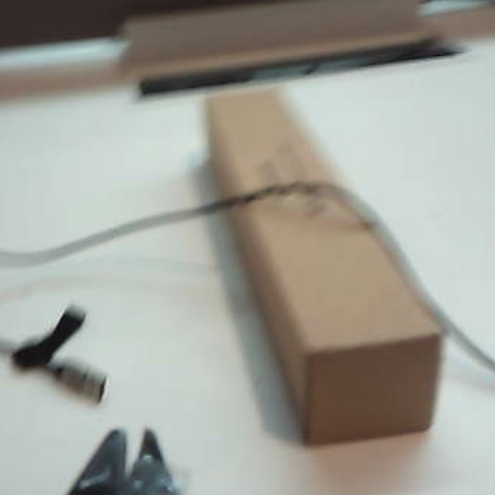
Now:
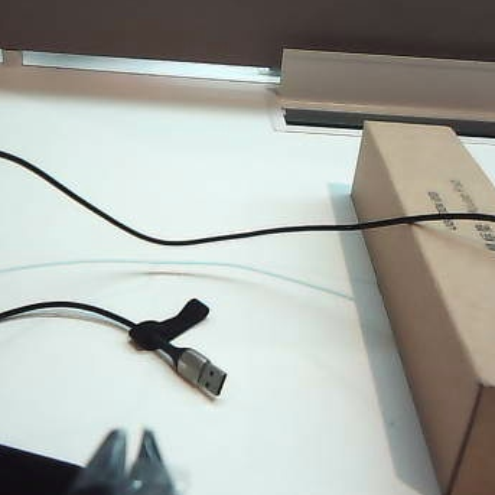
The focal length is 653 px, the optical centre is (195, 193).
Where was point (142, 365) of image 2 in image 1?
[27, 386]
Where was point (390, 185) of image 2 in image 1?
[231, 160]
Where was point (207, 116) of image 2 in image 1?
[62, 103]
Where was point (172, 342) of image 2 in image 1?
[55, 355]
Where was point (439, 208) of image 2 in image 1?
[273, 177]
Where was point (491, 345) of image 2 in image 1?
[316, 310]
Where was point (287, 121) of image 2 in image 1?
[145, 91]
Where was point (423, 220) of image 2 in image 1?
[257, 196]
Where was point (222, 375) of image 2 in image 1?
[103, 379]
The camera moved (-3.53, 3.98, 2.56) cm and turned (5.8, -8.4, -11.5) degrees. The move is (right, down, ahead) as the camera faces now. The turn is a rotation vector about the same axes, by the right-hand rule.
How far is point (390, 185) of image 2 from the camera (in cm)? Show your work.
Match in image 1: (231, 160)
Lens distortion: small
Without the rotation = (231, 160) rotated by (-5.8, 8.4, 11.5) degrees = (327, 244)
Parallax in x = 327 − 390 = -63 px
Pixels from centre = 327 − 195 = 132 px
Depth = (focal length × move right − pixels from centre × move ahead) ÷ parallax = (653 × (-3.53) − 132 × 2.56) ÷ (-63) = (-2305.09 − 337.92) ÷ (-63) = -2643.01 ÷ (-63) = 42.0 cm
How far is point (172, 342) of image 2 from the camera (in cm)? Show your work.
Match in image 1: (55, 355)
Lens distortion: small
Without the rotation = (55, 355) rotated by (-5.8, 8.4, 11.5) degrees = (114, 400)
Parallax in x = 114 − 172 = -58 px
Pixels from centre = 114 − 195 = -81 px
Depth = (focal length × move right − pixels from centre × move ahead) ÷ parallax = (653 × (-3.53) − (-81) × 2.56) ÷ (-58) = (-2305.09 − (-207.36)) ÷ (-58) = -2097.73 ÷ (-58) = 36.2 cm
